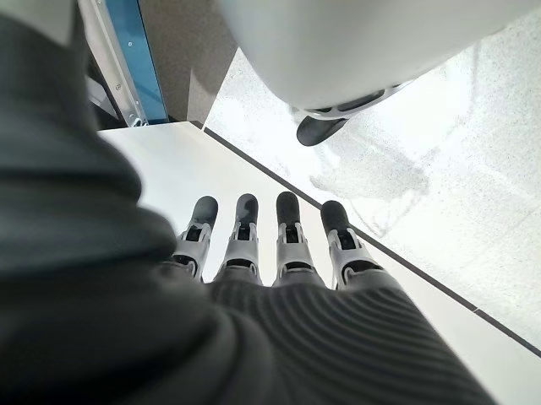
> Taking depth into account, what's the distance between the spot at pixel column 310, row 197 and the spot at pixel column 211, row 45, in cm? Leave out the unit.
43.6
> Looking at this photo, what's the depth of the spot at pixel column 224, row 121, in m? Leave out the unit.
0.662
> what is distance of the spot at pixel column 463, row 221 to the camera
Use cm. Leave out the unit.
54.5
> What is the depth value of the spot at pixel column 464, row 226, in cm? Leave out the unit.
54.8
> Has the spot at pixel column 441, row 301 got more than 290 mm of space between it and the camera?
yes
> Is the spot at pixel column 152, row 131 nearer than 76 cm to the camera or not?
yes
